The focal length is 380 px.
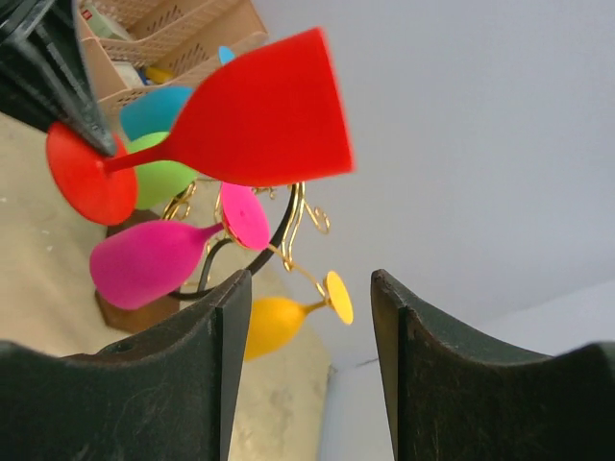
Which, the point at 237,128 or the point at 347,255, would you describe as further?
the point at 347,255

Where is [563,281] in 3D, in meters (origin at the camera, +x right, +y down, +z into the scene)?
(0.584, 0.108, 0.872)

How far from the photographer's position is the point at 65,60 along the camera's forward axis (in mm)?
238

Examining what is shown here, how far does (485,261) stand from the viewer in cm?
88.5

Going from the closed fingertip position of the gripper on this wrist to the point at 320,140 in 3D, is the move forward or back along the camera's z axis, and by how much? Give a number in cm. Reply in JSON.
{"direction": "forward", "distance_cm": 4.1}

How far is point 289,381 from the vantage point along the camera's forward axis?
814 mm

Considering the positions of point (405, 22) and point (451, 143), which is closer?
point (405, 22)

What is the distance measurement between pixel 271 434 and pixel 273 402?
2.37 inches

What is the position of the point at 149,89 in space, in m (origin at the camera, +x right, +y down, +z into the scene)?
(-0.288, -0.255, 0.654)

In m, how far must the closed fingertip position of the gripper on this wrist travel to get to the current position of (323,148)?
0.075

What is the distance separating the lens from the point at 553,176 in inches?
30.85

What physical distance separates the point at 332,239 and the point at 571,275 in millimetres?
559

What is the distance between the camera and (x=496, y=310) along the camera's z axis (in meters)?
0.930

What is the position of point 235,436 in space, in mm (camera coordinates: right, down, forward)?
(-125, 323, 601)

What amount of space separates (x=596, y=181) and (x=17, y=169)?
100.4cm

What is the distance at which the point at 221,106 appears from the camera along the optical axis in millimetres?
195

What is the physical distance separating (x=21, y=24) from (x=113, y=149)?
0.079 metres

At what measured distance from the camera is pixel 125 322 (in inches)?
19.31

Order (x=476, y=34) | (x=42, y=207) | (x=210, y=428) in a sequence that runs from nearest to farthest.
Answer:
(x=210, y=428), (x=42, y=207), (x=476, y=34)

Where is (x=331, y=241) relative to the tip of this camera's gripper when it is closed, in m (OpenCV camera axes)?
(0.043, -0.001, 0.776)

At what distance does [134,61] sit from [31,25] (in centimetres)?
60.5

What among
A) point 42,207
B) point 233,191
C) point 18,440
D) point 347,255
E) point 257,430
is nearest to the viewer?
point 18,440

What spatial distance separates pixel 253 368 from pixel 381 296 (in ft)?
2.146

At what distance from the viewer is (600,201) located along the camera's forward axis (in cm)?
78.9

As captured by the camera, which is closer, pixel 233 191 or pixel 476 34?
pixel 233 191

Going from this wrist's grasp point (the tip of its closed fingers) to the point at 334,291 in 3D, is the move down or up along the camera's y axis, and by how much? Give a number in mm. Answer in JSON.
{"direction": "down", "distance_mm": 58}

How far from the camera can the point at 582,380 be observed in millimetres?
37
